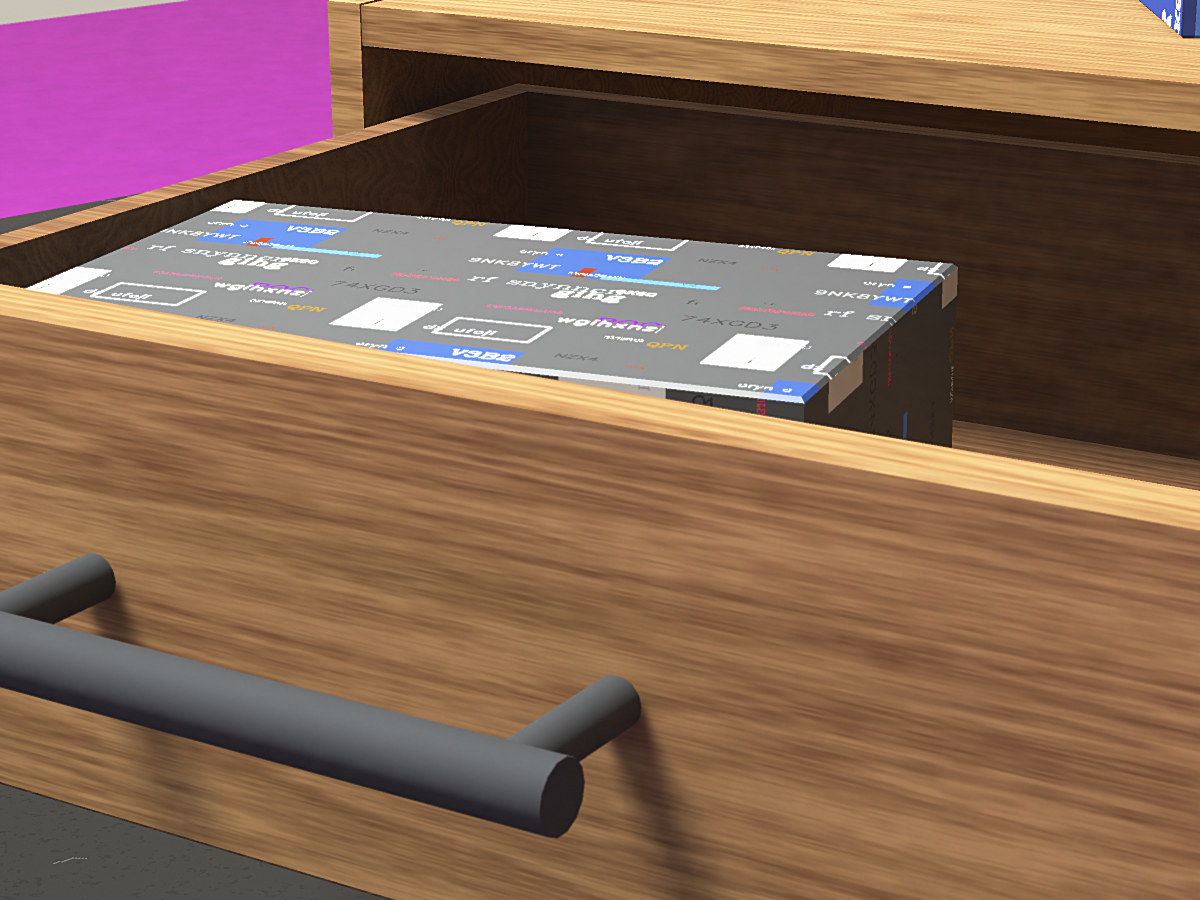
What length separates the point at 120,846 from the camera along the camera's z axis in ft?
2.203

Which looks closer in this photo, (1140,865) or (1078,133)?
(1140,865)

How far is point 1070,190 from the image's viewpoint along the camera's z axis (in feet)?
1.985

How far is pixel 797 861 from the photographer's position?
14.59 inches

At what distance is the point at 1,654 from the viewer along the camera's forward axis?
15.46 inches

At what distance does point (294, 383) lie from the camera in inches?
15.57

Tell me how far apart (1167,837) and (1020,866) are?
0.85 inches

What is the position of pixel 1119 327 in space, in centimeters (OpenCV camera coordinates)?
(11.7, -2.8, 60.8)

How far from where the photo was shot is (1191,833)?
0.337 meters

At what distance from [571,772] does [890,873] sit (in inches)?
1.84

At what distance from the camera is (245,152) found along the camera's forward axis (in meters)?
4.773

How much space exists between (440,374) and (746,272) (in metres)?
0.141

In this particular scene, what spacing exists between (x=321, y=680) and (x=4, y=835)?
11.66 inches

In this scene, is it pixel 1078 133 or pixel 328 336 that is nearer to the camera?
pixel 328 336

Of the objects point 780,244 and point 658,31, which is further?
point 780,244

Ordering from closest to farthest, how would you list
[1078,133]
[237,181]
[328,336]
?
1. [328,336]
2. [237,181]
3. [1078,133]

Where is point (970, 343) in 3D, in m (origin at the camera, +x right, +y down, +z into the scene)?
(0.086, -0.025, 0.629)

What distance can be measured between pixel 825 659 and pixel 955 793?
0.024 m

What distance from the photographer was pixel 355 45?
25.15 inches

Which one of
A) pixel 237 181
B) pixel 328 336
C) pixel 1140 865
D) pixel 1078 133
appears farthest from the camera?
pixel 1078 133

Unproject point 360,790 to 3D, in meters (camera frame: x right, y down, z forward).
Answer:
(-0.036, 0.052, 0.411)

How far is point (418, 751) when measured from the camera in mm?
356

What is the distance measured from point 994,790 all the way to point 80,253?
10.33 inches
